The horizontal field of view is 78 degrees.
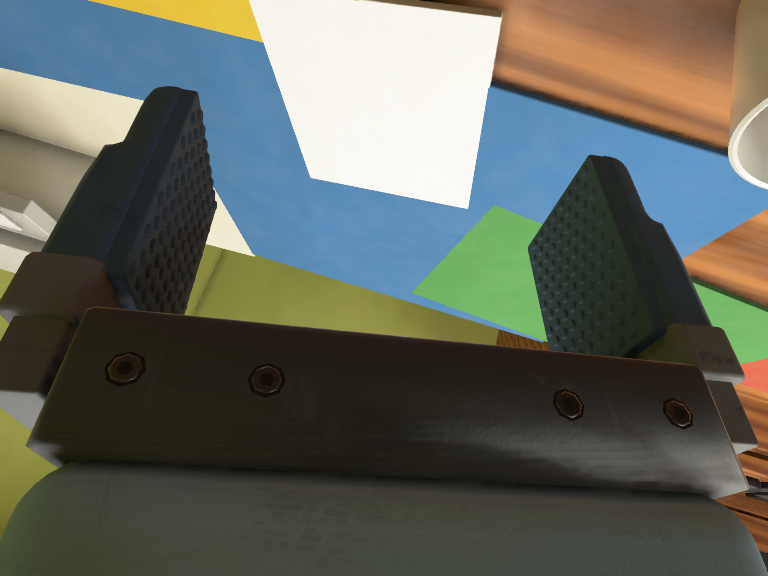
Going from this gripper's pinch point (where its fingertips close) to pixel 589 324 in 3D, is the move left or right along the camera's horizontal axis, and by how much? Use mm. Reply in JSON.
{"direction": "right", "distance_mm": 46}

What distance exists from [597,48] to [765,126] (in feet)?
0.36

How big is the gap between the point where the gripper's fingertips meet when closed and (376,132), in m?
0.32

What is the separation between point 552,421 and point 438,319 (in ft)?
7.96

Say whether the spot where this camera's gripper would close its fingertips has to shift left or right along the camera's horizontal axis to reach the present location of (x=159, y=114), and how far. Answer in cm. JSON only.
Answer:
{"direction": "left", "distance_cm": 4.9}

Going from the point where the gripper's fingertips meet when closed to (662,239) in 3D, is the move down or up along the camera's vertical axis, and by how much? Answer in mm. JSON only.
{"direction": "down", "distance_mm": 18}

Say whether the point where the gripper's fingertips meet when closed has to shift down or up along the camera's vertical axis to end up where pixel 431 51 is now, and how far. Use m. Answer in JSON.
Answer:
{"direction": "up", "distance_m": 0.139}

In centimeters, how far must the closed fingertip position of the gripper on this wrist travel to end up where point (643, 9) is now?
25.2

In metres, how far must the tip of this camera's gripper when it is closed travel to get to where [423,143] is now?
0.31

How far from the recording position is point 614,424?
68 millimetres

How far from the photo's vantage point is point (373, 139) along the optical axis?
0.44 metres

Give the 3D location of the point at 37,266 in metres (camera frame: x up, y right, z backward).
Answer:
(0.003, -0.053, -0.072)

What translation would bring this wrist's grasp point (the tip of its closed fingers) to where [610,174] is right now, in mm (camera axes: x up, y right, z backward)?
(-1, 54, 13)

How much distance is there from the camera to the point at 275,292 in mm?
2438

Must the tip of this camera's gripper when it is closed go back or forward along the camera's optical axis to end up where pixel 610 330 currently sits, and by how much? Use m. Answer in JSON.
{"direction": "back", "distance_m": 0.026}

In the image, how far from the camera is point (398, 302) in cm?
248.5

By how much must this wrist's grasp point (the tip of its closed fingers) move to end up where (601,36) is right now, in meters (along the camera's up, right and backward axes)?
(0.131, 0.136, -0.171)

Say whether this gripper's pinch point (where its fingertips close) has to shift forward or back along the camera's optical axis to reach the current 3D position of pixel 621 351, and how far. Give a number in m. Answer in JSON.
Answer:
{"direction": "back", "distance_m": 0.030}

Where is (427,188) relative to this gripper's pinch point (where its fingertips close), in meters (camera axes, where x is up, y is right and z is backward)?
(0.073, 0.043, -0.356)

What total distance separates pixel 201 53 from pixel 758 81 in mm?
388
